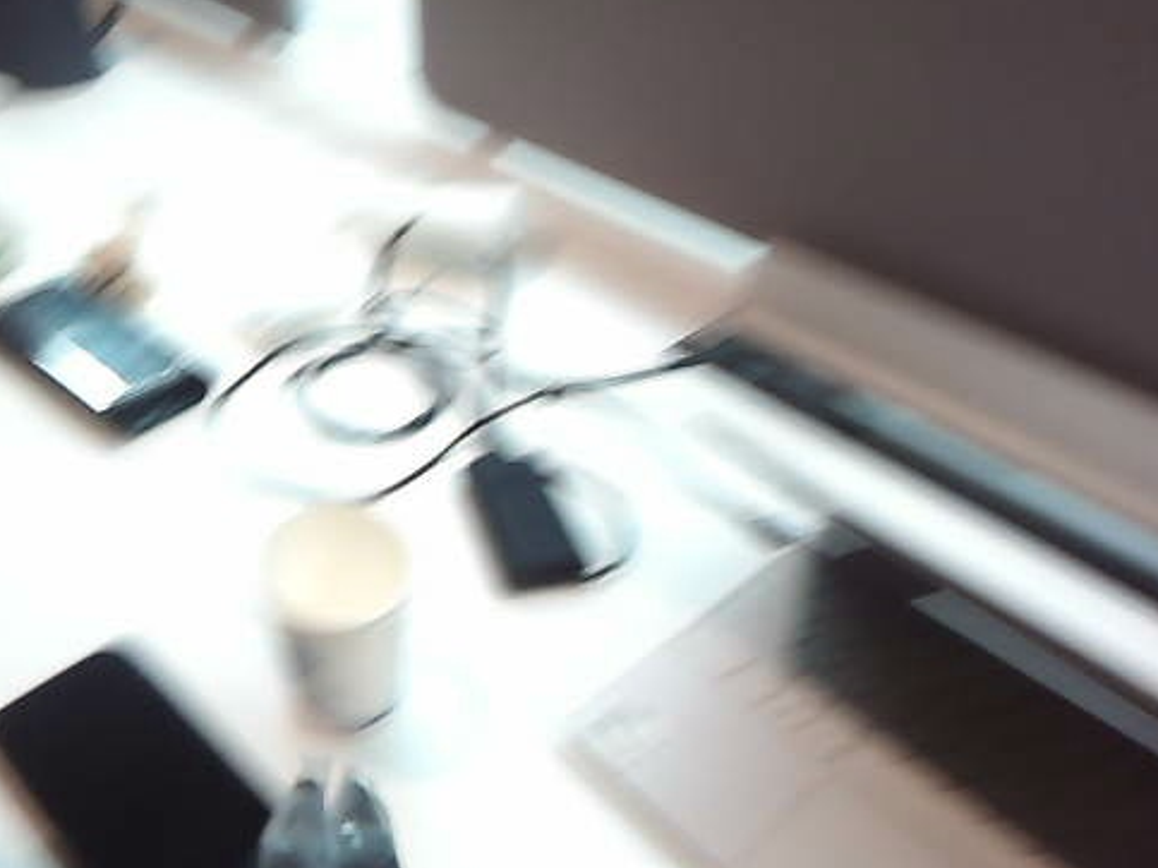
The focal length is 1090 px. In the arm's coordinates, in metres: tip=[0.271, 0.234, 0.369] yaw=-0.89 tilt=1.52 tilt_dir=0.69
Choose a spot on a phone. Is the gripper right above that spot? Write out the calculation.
Phone: at (125, 778)
Spot straight below the gripper: below the image
Offset right in the image ~ -0.145 m
Offset up in the image ~ 0.234 m
Image right, in the arm's axes = (cos(yaw), sin(yaw)) = (cos(-0.89), sin(-0.89)) = (0.629, -0.777)
Image up, in the arm's axes = (-sin(yaw), cos(yaw)) = (0.777, 0.629)
Move = offset right * image right + offset up * image up = -0.145 * (0.629, -0.777) + 0.234 * (0.777, 0.629) = (0.091, 0.260) m
New position = tip + move = (0.271, 0.234) + (0.091, 0.260) = (0.362, 0.494) m
Distance to move = sqrt(0.091**2 + 0.260**2) = 0.275 m
Lined up (within 0.02 m)? 0.275 >= 0.02, so no
